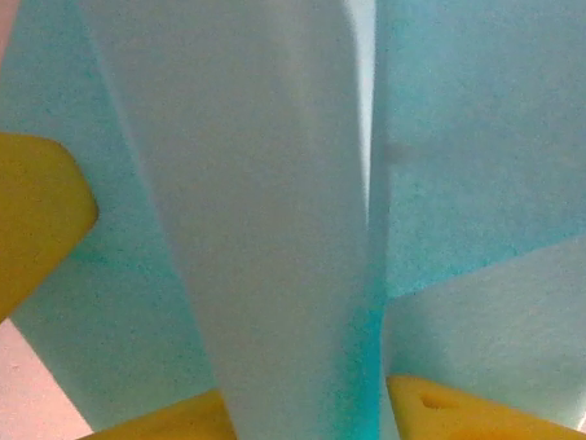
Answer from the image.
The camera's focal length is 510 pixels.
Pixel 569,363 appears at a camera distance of 3.4 inches.
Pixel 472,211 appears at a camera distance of 3.5 inches.
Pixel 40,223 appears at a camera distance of 3.0 inches.
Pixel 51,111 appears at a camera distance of 4.8 inches.
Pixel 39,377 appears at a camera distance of 5.2 inches.
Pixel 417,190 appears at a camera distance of 3.6 inches.
